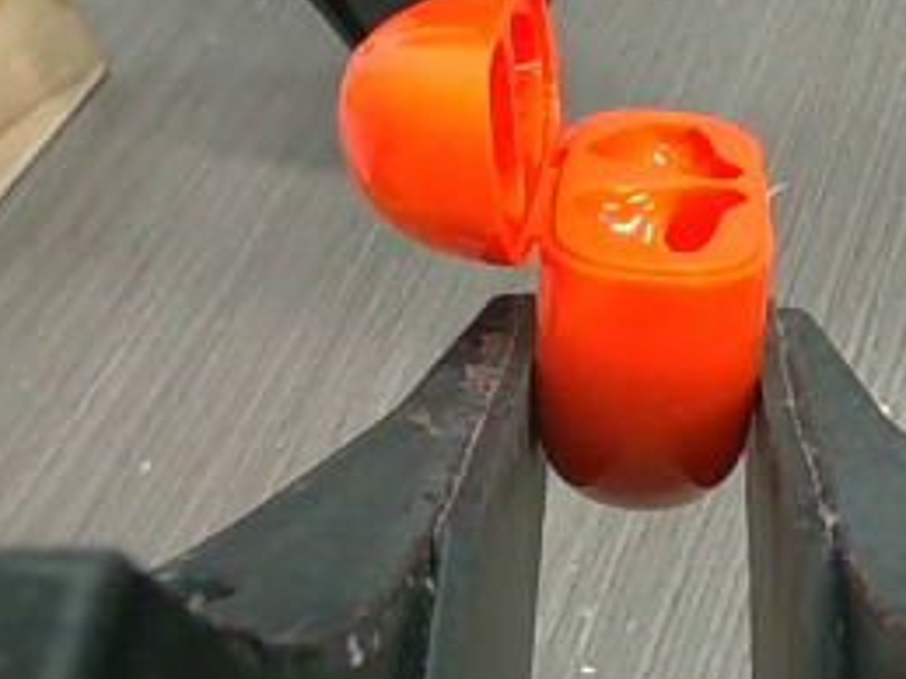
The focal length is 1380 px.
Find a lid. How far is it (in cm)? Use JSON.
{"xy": [456, 82], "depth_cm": 11.5}
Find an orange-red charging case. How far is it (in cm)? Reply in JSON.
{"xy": [641, 204], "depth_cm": 12.3}
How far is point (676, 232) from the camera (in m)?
0.122
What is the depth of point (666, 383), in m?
0.116
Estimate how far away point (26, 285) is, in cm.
39.7
